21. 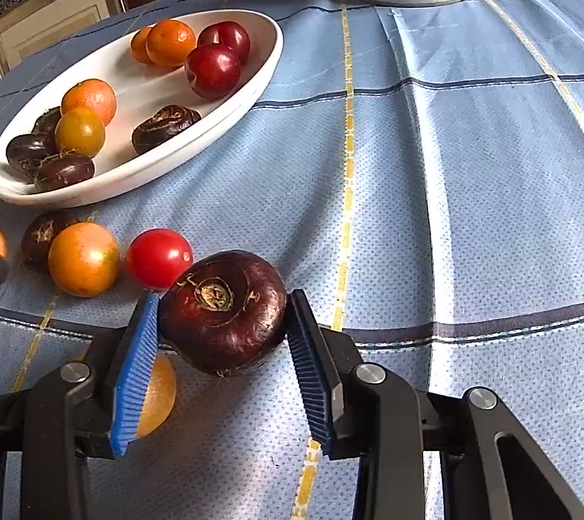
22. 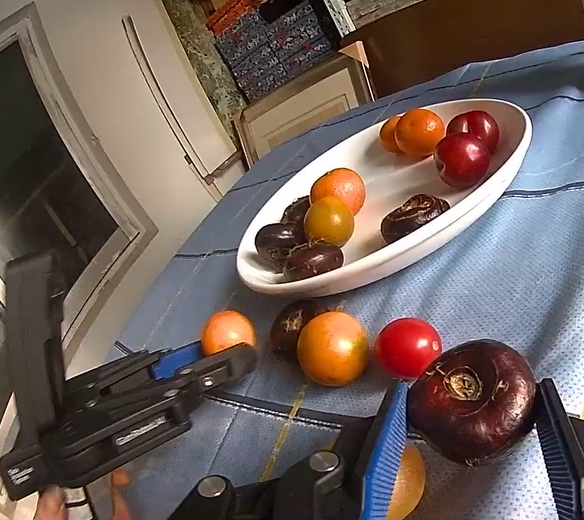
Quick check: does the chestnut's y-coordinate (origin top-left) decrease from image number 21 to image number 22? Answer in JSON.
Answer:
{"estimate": "no"}
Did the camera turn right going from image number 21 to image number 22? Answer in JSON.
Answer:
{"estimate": "no"}
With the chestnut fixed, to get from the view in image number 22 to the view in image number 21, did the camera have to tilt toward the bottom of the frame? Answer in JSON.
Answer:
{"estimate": "yes"}
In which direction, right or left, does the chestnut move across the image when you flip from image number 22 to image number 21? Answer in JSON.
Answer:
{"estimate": "left"}
